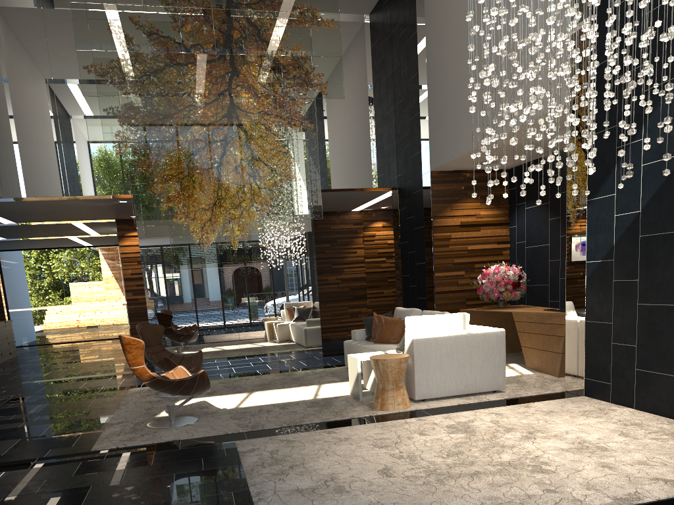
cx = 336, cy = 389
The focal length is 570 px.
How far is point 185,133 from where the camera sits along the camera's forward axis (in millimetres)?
7930

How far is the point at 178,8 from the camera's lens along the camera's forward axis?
7660 mm

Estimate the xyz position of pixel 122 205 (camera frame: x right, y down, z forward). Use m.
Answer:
(-3.67, -3.13, 9.70)

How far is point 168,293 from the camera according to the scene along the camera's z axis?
9.10m

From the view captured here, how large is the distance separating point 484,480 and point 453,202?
6.17 metres

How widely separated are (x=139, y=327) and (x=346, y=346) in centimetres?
284

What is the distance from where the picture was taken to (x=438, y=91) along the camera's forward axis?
7.92m

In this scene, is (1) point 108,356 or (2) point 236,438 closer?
(2) point 236,438

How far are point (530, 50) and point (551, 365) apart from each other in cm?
399

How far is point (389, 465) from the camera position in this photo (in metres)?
3.90

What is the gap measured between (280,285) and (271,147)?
2172mm

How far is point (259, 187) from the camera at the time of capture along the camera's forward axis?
326 inches

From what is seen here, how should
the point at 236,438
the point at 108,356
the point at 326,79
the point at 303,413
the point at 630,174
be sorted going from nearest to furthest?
the point at 630,174 < the point at 236,438 < the point at 303,413 < the point at 326,79 < the point at 108,356

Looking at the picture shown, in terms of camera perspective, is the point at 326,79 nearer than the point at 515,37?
No

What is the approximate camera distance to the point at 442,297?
8.78 meters

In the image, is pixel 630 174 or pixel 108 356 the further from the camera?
pixel 108 356

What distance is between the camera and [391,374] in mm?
5473

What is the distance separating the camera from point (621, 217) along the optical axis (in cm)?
487

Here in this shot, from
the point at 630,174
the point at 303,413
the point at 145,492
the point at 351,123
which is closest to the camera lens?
the point at 630,174

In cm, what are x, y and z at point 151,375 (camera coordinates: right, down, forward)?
(-172, -13, 526)

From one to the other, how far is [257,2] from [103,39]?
217 cm

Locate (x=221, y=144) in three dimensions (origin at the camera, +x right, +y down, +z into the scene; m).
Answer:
(-1.64, -3.47, 8.07)

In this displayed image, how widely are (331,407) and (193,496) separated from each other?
2466 millimetres
